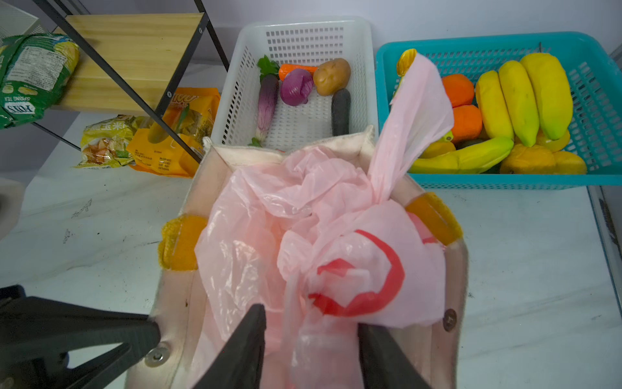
State the distance between the gripper fingertips and the long dark vegetable @ (340, 107). 39.2 centimetres
How far up or down in the gripper frame must the TCP shift to be aligned with the purple onion @ (296, 87)? up 6.1 centimetres
how far sideways is the purple onion @ (296, 87) from the tool tip left 1.5 centimetres
How far should the end effector advance along its axis to be level with the purple onion @ (296, 87)? 40.7 centimetres
